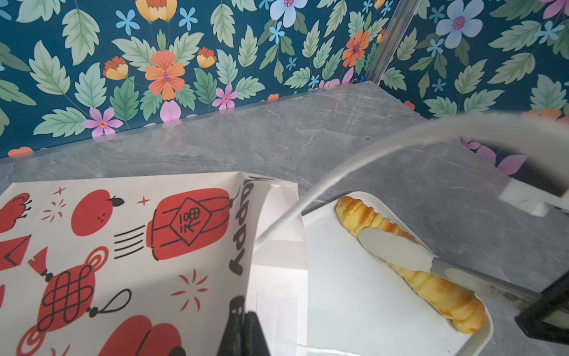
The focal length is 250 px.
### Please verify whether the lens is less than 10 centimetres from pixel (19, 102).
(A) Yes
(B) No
B

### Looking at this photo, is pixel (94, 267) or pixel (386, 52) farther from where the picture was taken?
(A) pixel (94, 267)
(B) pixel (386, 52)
B

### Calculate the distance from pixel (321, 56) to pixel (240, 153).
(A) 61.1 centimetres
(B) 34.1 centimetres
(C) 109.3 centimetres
B

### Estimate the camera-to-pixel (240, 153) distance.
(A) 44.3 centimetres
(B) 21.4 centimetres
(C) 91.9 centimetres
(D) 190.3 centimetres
A

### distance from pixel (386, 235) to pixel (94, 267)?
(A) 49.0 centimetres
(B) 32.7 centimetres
B

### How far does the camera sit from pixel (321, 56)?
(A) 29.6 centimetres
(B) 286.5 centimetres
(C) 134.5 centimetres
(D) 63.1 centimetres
D

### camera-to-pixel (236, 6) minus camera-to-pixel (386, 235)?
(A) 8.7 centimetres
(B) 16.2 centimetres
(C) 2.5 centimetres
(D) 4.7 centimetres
A

